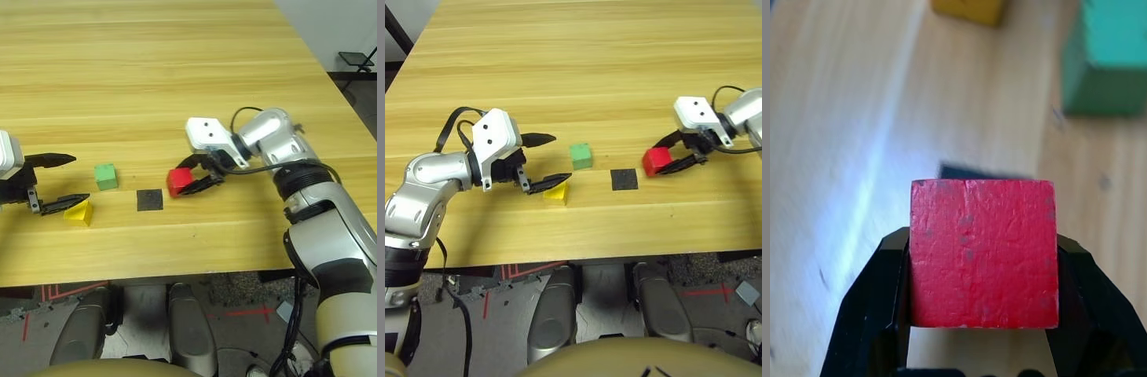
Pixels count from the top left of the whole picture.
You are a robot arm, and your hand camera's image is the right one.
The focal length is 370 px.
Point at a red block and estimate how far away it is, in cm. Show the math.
Location: (984, 254)
Opposite edges: (909, 254), (1057, 254)
Size in the image = 1057 - 909 = 148 px
Real size ≈ 4.2 cm
Distance from the camera = focal length * real size / size in the image = 370 * 4.2 / 148 = 10.5 cm
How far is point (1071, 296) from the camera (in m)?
0.097
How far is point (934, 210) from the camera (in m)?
0.107
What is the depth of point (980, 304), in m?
0.102
